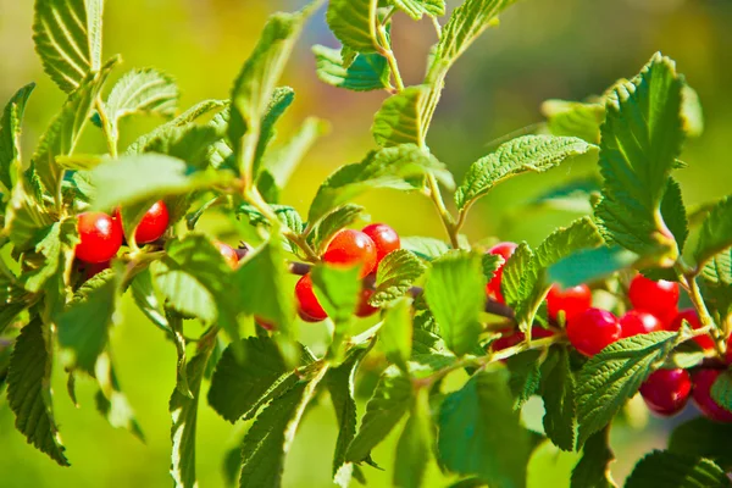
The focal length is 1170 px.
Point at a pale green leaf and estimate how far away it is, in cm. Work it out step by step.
Pixel: (517, 162)
Edge pixels: (455, 192), (581, 139)
Span in pixels = √((581 − 455)² + (192 − 139)²) = 137 px
Actual span ≈ 2.9 cm
Depth = focal length × actual span ÷ span in pixels = 1170 × 2.9 ÷ 137 = 24.8 cm
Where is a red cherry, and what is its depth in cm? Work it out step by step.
Pixel: (498, 275)
Edge pixels: (495, 299), (505, 243)
Span in pixels = √((505 − 495)² + (299 − 243)²) = 57 px
Actual span ≈ 1.3 cm
Depth = focal length × actual span ÷ span in pixels = 1170 × 1.3 ÷ 57 = 26.7 cm
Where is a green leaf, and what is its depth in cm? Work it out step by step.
Pixel: (639, 159)
Edge pixels: (632, 249), (656, 54)
Span in pixels = √((656 − 632)² + (249 − 54)²) = 196 px
Actual span ≈ 3.8 cm
Depth = focal length × actual span ÷ span in pixels = 1170 × 3.8 ÷ 196 = 22.7 cm
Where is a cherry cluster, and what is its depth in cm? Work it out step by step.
Pixel: (349, 256)
Edge pixels: (300, 316), (388, 226)
Span in pixels = √((388 − 300)² + (316 − 226)²) = 126 px
Actual span ≈ 2.7 cm
Depth = focal length × actual span ÷ span in pixels = 1170 × 2.7 ÷ 126 = 25.1 cm
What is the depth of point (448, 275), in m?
0.219
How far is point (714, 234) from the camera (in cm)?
22.3
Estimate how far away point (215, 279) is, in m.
0.213
